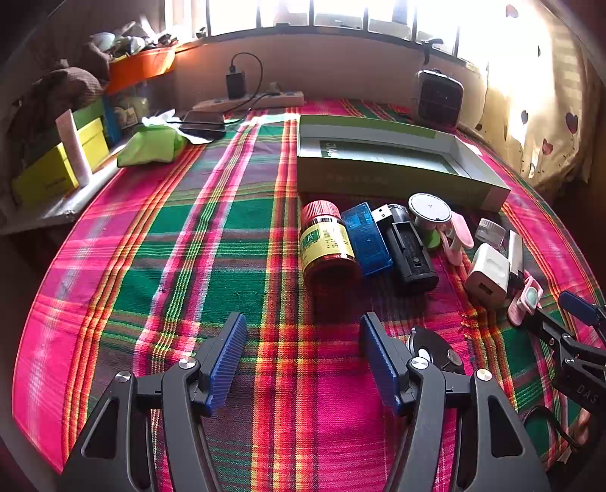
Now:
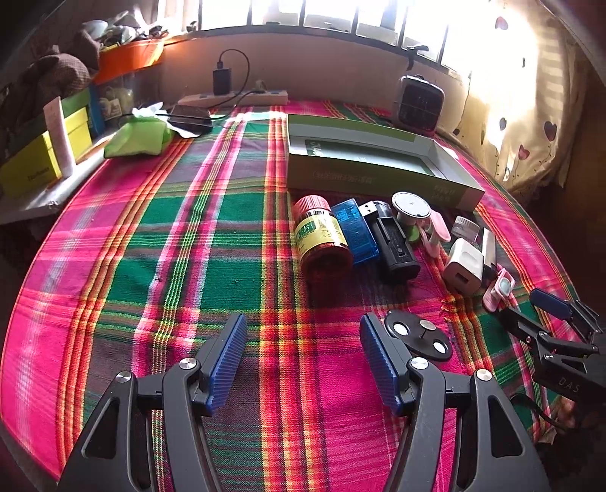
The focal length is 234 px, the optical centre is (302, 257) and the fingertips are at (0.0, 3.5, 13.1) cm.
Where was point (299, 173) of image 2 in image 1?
[310, 176]
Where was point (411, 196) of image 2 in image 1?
[430, 198]
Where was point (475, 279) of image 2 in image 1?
[500, 290]
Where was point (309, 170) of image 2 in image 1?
[320, 173]
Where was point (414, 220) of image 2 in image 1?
[433, 225]
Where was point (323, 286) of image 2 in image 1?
[328, 300]
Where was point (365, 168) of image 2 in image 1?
[381, 169]
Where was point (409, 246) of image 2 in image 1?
[426, 254]
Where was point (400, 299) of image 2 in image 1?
[416, 314]
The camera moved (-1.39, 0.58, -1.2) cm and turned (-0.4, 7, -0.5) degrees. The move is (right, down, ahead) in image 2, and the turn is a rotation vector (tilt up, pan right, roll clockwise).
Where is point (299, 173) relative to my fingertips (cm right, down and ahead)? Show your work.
Same point in image 1: (310, 176)
Lens distortion: small
Without the rotation = (310, 176) rotated by (0.4, -7, 0.5) degrees = (282, 174)
Disparity in x = 282 - 299 = -17 px
Pixels from centre = 282 - 302 = -20 px
Depth = (focal length * move right - pixels from centre * move ahead) / disparity = (234 * (-1.39) - (-20) * (-1.2)) / (-17) = (-325.26 - 24) / (-17) = -349.26 / (-17) = 20.5 cm
Right of the camera: about -0.2 cm
Down from the camera: about -7.7 cm
From the fingertips = (right, down, depth) - fingertips = (-0.2, -7.7, 20.5) - (0.0, 3.5, 13.1) = (-0.2, -11.2, 7.4) cm
If I closed now, would that point be between the fingertips? no
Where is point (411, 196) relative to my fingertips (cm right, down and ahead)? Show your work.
Same point in image 1: (430, 198)
Lens distortion: too large to triangulate
Depth by eye: about 17.7 cm
Right of the camera: about 9.2 cm
Down from the camera: about -5.1 cm
From the fingertips = (right, down, depth) - fingertips = (9.2, -5.1, 17.7) - (0.0, 3.5, 13.1) = (9.2, -8.6, 4.6) cm
If I closed now, would that point be between the fingertips? no
